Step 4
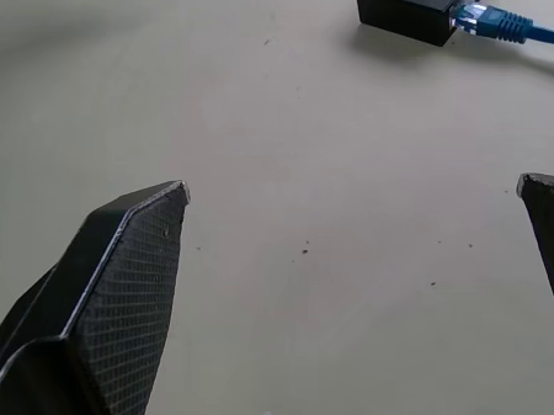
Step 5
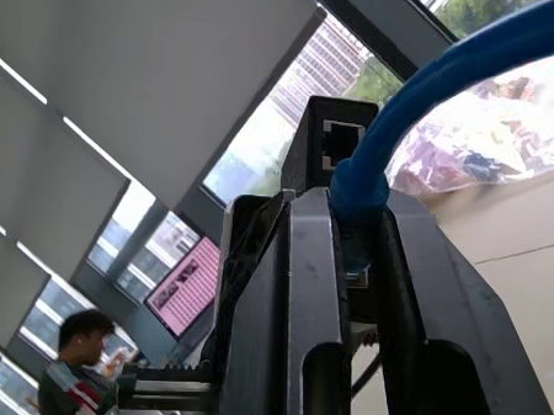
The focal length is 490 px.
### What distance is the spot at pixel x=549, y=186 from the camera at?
Its depth is about 45.2 cm.

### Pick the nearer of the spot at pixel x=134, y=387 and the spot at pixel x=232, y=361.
the spot at pixel x=232, y=361

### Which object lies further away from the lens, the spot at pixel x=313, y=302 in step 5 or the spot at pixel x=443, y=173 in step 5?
The spot at pixel x=443, y=173 in step 5, it's more distant.

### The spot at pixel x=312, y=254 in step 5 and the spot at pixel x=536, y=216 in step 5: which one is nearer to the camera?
The spot at pixel x=312, y=254 in step 5, it seems.

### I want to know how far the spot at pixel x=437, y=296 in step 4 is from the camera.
14.2 cm, roughly.

